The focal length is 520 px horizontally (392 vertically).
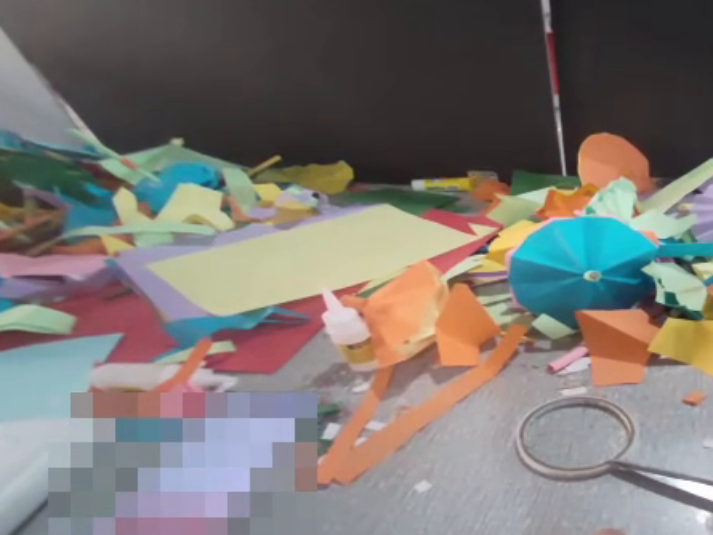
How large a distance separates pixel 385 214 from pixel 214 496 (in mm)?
537

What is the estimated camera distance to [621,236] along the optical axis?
43.1cm

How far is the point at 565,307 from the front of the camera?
44.0 centimetres

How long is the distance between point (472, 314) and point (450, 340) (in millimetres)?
39

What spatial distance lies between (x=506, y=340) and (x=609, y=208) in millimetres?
213

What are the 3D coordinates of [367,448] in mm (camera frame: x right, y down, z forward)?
(0, 170, 393)

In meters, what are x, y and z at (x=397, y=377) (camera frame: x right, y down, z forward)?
(0.026, 0.120, 0.465)

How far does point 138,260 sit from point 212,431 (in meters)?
0.432

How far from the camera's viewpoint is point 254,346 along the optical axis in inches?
22.16

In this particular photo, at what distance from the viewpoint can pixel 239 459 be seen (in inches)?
16.07

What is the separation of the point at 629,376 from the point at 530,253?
0.167 m

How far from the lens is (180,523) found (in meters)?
0.384

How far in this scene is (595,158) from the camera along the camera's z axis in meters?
0.677

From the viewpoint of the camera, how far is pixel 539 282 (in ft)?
1.467

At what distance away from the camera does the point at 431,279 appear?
0.456m

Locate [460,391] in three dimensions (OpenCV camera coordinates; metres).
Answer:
(0.070, 0.130, 0.425)

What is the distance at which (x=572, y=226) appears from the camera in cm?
44.2

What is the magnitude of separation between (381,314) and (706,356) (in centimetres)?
26.6
